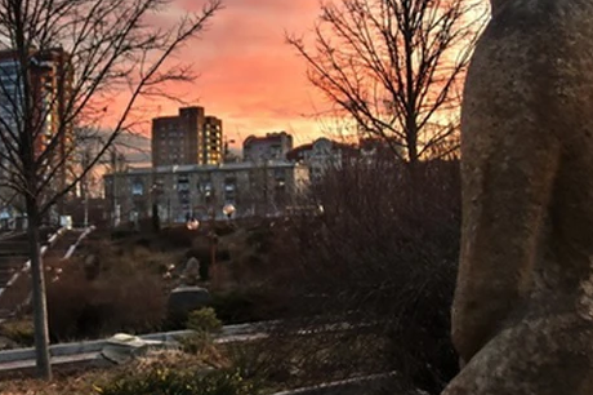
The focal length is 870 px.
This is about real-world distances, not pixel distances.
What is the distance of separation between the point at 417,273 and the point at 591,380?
528cm

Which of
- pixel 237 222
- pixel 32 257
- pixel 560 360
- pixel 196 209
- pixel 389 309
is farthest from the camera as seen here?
pixel 196 209

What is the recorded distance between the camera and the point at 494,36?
2.90 meters

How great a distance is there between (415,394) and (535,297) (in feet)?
18.4

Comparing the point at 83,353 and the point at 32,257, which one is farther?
the point at 83,353

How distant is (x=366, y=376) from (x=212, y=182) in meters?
63.6

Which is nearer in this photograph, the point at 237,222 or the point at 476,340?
the point at 476,340

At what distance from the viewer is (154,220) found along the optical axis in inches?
1927

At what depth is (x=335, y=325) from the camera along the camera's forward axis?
28.7ft

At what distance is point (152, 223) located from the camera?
5007cm

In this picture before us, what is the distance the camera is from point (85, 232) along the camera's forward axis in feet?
162

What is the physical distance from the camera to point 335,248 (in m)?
8.97

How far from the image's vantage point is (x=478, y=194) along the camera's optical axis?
2.84 meters

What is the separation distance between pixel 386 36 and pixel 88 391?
808cm

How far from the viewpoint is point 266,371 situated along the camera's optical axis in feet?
32.3

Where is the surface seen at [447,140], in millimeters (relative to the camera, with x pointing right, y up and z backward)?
(2504, 956, -14748)

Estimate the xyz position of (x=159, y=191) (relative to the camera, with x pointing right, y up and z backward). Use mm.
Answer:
(-9406, 389, -58698)

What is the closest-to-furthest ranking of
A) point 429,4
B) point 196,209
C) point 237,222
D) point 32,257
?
point 32,257 < point 429,4 < point 237,222 < point 196,209

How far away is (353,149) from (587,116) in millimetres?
11086

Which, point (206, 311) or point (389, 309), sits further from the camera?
point (206, 311)

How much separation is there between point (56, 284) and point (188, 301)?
318cm

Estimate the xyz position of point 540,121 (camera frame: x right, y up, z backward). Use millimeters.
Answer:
(755, 234, -2777)

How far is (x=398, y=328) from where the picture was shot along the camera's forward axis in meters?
8.05
